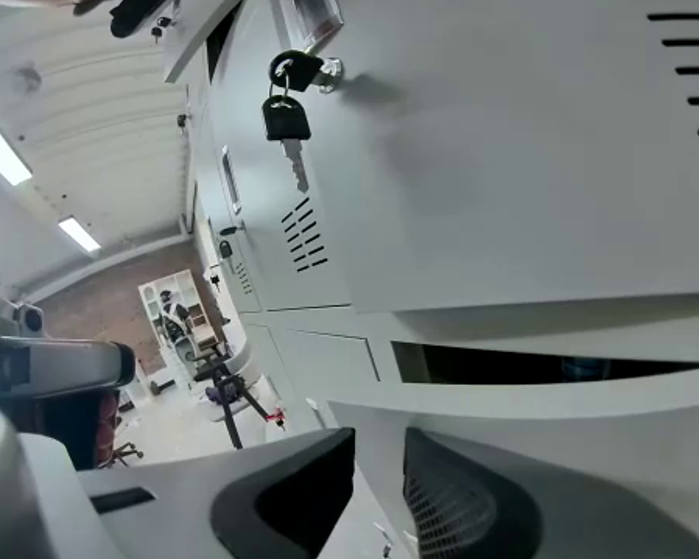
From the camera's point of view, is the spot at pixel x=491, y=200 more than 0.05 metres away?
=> yes
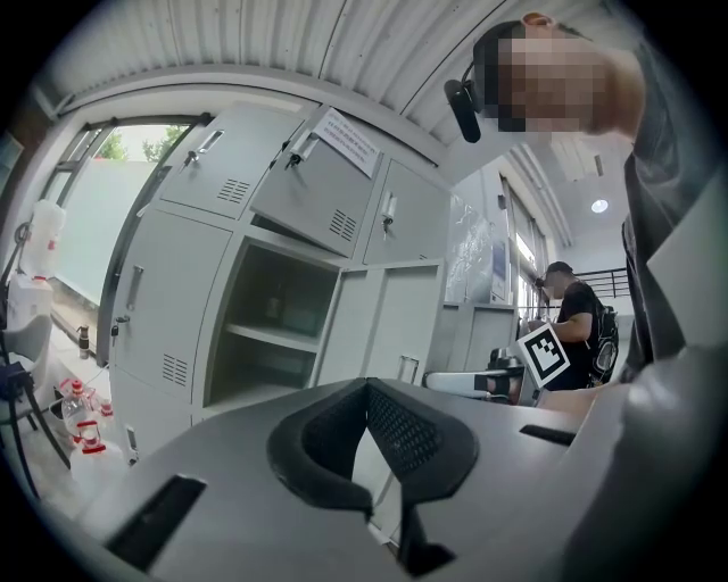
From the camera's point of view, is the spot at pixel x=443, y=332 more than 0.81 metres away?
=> no
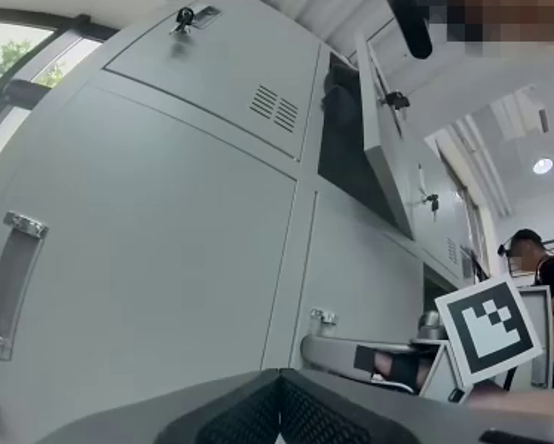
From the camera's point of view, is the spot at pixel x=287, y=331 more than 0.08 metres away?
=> yes
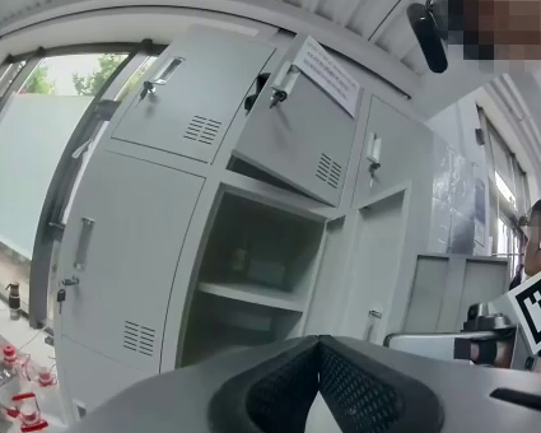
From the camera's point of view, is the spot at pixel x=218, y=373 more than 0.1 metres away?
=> no
